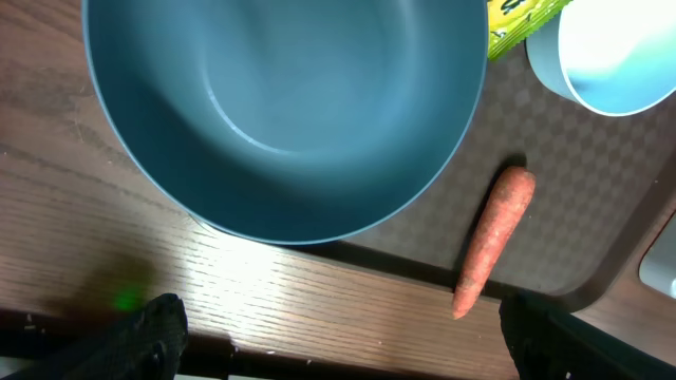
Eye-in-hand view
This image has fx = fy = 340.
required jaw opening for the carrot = 2.4 cm
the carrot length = 13.3 cm
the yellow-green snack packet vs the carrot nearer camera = The yellow-green snack packet
